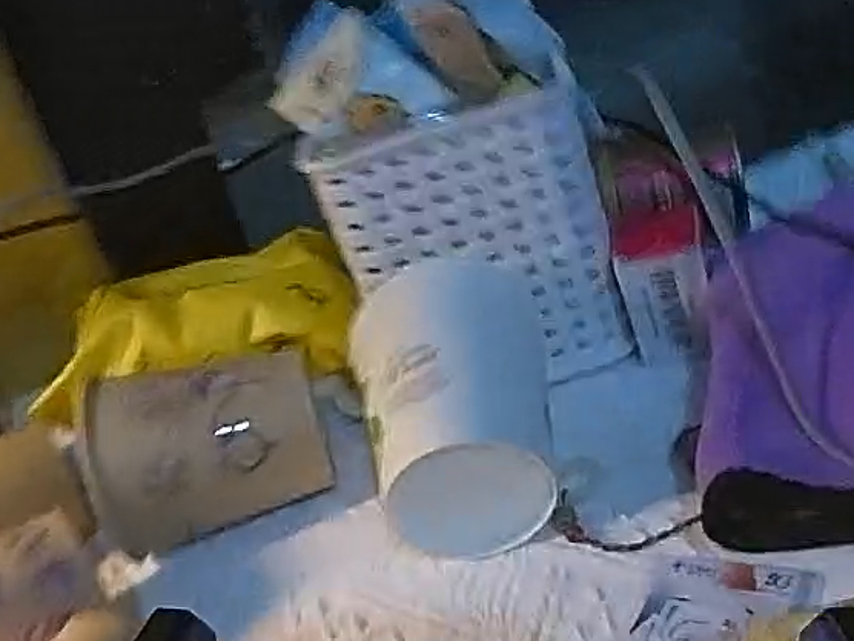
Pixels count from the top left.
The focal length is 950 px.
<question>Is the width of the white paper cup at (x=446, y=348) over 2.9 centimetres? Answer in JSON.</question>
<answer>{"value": true}</answer>
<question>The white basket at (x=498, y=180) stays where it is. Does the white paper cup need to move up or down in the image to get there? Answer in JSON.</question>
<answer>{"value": "up"}</answer>
